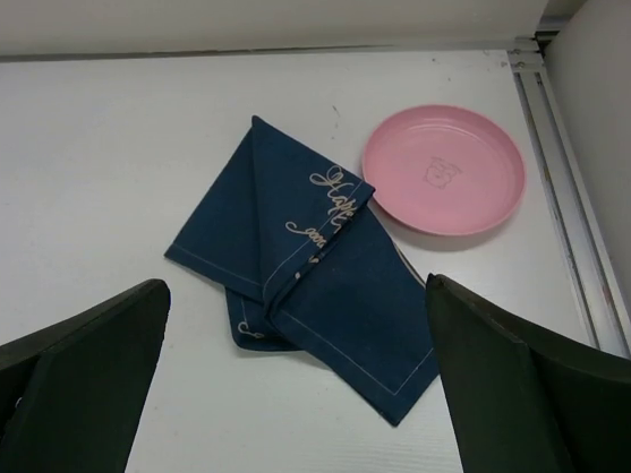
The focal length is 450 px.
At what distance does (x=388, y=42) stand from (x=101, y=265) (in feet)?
1.739

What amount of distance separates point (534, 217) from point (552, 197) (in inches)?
1.82

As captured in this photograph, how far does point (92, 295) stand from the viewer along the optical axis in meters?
0.508

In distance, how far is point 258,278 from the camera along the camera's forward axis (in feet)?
1.623

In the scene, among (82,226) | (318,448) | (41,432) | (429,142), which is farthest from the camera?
(429,142)

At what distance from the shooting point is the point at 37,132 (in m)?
0.633

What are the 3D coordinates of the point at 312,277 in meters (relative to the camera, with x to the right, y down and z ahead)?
(-0.004, 0.043, 0.467)

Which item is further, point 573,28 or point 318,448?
point 573,28

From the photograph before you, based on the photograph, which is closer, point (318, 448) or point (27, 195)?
point (318, 448)

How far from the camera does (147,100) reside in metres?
0.655

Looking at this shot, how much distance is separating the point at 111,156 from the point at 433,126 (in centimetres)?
44.0

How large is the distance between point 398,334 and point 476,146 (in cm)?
28.4

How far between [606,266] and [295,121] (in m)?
0.426

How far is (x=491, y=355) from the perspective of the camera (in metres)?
0.096

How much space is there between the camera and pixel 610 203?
1.792 ft

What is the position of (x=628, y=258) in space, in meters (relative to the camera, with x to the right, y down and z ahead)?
(0.360, 0.025, 0.513)

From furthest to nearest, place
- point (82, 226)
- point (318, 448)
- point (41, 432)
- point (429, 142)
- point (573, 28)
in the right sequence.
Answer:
point (573, 28) > point (429, 142) > point (82, 226) > point (318, 448) > point (41, 432)

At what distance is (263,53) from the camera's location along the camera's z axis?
0.699m

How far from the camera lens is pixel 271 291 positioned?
0.445m

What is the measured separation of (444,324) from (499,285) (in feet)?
1.329

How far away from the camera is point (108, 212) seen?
562 millimetres

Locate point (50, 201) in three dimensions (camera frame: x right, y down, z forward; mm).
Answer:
(-345, -45, 574)
